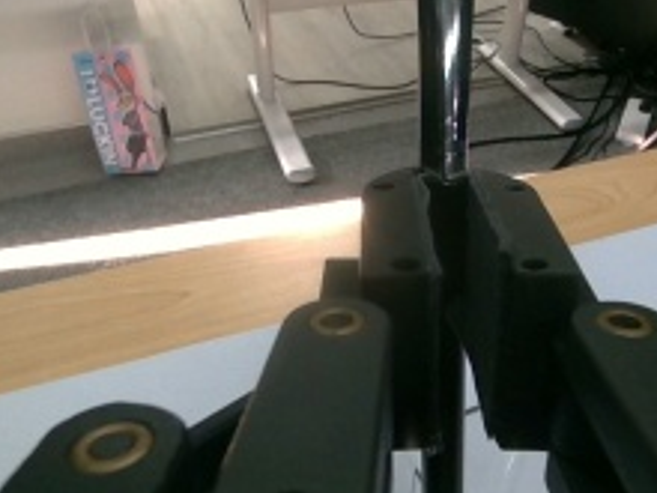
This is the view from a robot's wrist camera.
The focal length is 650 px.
Give me the range from the camera to pixel (276,7). (in meters)

approximately 1.61 meters

How far away from the viewer does pixel (61,371) sit (meters)?

approximately 0.37 meters

Work out which of pixel (404,34) and pixel (616,371) is closer to the camera.

pixel (616,371)

Find how much deeper pixel (10,156) is than pixel (297,425) in this image. (in meters)

approximately 1.63 meters

need distance pixel (404,34) to pixel (61,371)
(in meters)

approximately 2.03 meters

